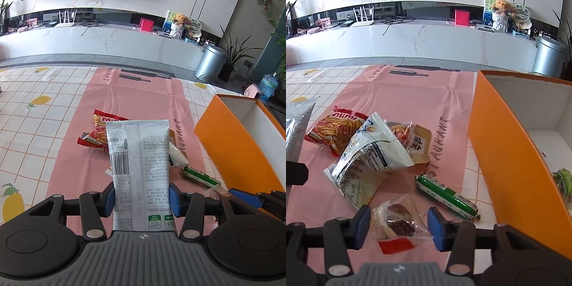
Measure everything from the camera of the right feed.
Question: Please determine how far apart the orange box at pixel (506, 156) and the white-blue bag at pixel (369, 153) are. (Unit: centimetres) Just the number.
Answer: 15.1

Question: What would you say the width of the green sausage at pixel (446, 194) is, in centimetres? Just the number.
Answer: 2.0

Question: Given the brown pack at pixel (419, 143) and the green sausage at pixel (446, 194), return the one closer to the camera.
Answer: green sausage

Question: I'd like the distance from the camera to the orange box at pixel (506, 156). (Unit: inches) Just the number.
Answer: 7.7

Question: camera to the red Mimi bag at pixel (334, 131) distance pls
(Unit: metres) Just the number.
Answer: 0.284

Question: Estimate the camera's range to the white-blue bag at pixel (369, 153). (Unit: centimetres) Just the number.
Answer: 23.2

